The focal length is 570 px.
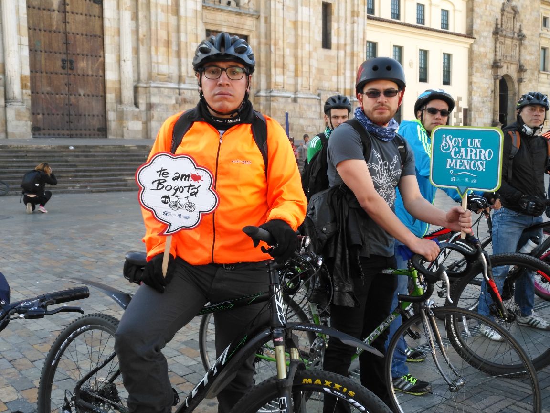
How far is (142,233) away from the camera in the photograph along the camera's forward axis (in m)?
9.93

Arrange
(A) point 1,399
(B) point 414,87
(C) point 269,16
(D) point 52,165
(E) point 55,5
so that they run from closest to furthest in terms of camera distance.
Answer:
(A) point 1,399
(D) point 52,165
(E) point 55,5
(C) point 269,16
(B) point 414,87

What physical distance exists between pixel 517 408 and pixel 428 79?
128ft

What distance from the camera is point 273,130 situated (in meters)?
2.66

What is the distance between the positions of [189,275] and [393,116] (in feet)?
4.87

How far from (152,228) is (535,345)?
10.0 ft

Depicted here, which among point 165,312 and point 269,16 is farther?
point 269,16

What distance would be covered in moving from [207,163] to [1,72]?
72.2ft

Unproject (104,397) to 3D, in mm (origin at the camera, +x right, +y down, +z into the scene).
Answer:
(-859, 965, 2854)

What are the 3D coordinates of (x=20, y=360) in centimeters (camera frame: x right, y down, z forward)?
(-195, 117, 432)

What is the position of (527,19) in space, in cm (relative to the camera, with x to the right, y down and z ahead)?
(2065, -1526, 4628)

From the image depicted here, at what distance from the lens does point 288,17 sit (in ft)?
94.5

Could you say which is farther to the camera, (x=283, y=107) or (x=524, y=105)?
(x=283, y=107)

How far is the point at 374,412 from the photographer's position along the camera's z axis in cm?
199

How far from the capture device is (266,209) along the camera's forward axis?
270cm

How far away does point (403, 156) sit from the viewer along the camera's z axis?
3.29 meters

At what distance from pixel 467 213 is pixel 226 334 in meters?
1.39

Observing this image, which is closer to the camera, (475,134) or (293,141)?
(475,134)

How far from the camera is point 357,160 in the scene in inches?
118

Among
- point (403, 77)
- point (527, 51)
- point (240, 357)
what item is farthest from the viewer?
point (527, 51)

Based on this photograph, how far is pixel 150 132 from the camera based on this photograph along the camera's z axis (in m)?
24.8

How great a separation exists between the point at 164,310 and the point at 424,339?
4.89 feet

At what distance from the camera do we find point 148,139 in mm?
24297
